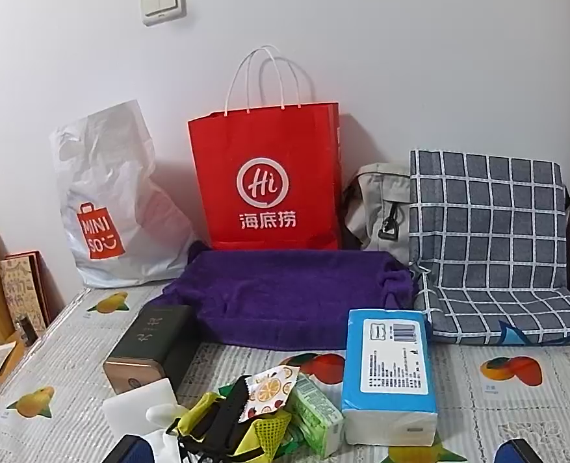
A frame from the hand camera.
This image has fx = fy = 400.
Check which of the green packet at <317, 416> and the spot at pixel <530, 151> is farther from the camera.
the spot at pixel <530, 151>
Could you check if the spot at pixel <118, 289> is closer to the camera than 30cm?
No.
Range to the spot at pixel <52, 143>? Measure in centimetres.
About 61.0cm.
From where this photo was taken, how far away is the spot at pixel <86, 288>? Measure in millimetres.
724mm from the camera.
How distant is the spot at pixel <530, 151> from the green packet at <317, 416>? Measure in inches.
They're about 25.3in apart.
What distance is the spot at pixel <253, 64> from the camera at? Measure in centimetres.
Somewhere near 69.9cm.
